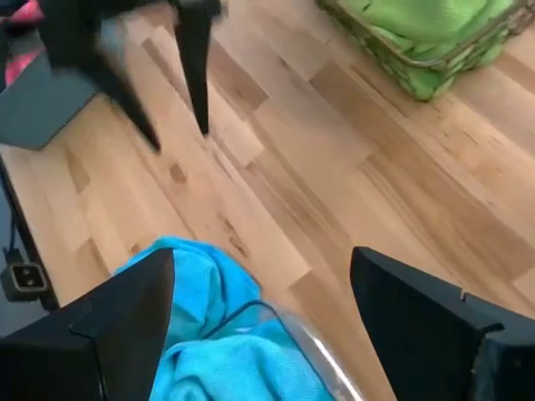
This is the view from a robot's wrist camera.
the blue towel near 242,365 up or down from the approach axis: down
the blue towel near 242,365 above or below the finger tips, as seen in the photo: below
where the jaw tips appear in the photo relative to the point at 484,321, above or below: above
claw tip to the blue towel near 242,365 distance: 192 millimeters
